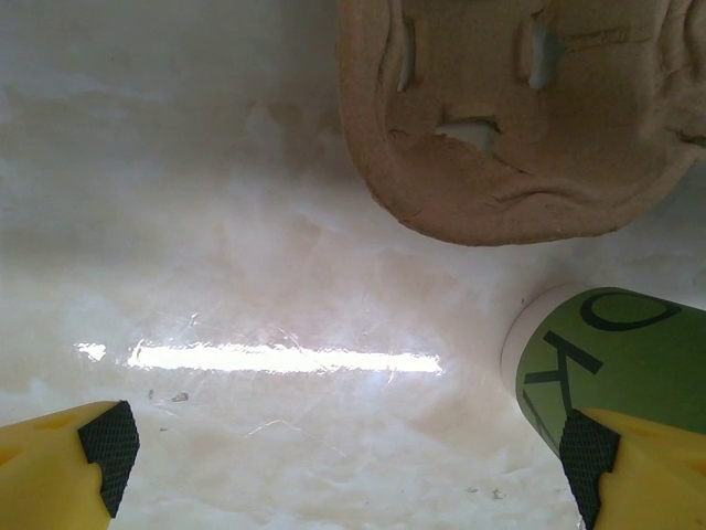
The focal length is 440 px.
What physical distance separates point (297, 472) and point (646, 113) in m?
0.17

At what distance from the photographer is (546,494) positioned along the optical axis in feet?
0.69

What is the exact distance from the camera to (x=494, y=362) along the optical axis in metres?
0.18

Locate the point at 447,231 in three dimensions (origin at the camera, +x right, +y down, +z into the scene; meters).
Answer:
(0.025, -0.009, 0.105)

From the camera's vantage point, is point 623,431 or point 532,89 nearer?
point 623,431

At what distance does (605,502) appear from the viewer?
8.1 centimetres

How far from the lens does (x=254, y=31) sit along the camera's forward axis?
0.12 metres

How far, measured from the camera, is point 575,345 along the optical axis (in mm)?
146

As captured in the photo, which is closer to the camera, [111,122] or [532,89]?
[111,122]

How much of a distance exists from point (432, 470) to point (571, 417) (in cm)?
11.2

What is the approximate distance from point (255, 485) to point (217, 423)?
33mm

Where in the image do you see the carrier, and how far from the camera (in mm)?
(519, 123), 147 mm

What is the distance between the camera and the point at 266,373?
15.6 centimetres

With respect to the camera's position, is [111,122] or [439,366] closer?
[111,122]

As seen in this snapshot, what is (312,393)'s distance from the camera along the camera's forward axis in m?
0.16

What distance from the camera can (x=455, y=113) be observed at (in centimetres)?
14.0

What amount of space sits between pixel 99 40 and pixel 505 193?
0.12m

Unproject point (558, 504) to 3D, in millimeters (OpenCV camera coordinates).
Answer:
(107, 118, 215)
